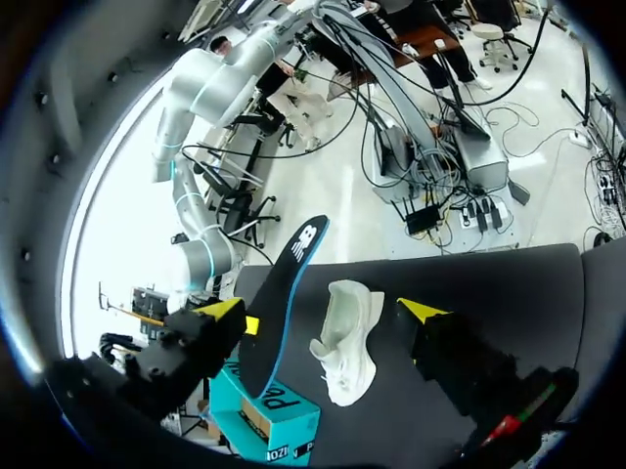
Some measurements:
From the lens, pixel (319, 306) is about 0.534 meters away.
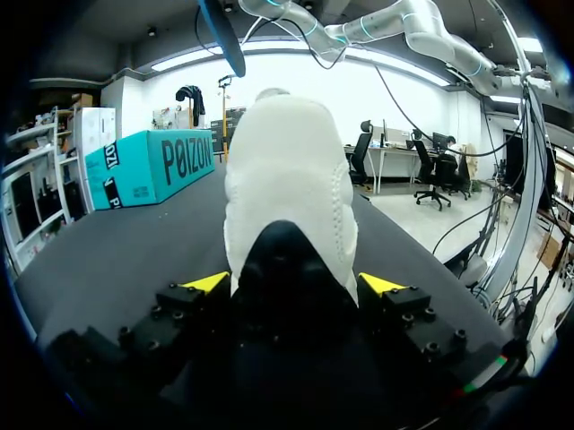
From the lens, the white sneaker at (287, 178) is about 0.079 meters away.
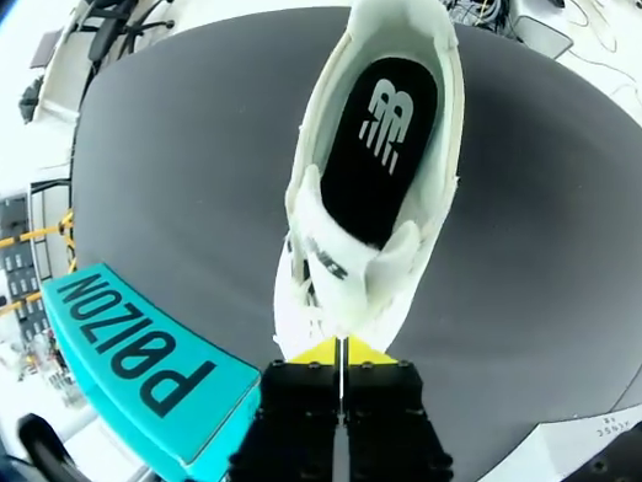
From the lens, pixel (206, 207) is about 0.259 meters away.
